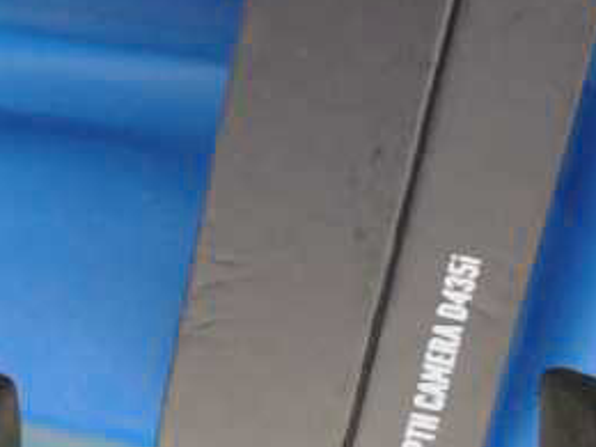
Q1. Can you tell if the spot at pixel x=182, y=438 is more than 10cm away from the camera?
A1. yes

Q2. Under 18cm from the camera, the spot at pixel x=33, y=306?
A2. no

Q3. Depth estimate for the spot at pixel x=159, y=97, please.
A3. Around 32.2cm.

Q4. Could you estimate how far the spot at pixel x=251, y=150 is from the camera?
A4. 23.0cm or so.

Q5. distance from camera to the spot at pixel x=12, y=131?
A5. Estimated at 32.7cm.

